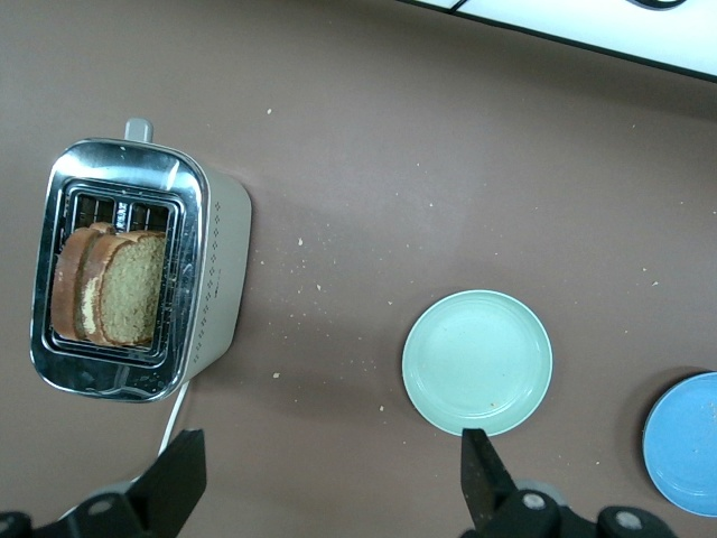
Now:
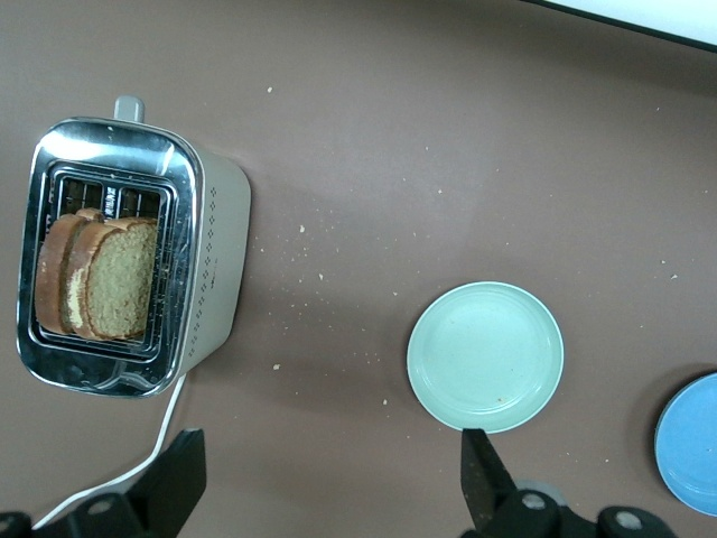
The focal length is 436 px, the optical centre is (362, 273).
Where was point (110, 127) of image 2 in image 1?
[122, 147]
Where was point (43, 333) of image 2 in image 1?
[55, 341]
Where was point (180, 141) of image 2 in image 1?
[188, 160]
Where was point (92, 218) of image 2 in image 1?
[105, 231]
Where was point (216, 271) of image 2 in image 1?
[220, 281]
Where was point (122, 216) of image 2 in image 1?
[132, 229]
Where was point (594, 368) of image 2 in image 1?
[582, 372]
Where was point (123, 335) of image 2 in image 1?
[132, 342]
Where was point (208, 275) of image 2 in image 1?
[213, 284]
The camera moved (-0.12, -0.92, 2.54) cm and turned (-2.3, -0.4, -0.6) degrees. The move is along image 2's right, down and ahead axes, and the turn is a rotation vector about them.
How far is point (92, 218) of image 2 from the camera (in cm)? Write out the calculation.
Same point in image 1: (105, 231)
Lens distortion: small
Without the rotation = (105, 231) rotated by (2.3, 0.4, 0.6) degrees = (108, 211)
Shift in x = 108 − 92 = 16 px
Pixels from centre = 108 − 362 = -254 px
Depth = (focal length × move right − pixels from centre × move ahead) / shift = (436 × (-0.12) − (-254) × 2.54) / 16 = (-52.32 − (-645.16)) / 16 = 592.84 / 16 = 37.1 cm
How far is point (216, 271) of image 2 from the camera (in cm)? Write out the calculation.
Same point in image 1: (220, 281)
Lens distortion: small
Without the rotation = (220, 281) rotated by (2.3, 0.4, 0.6) degrees = (223, 262)
Shift in y = 262 − 271 = -9 px, too small to triangulate
Depth by eye ≈ 45.1 cm
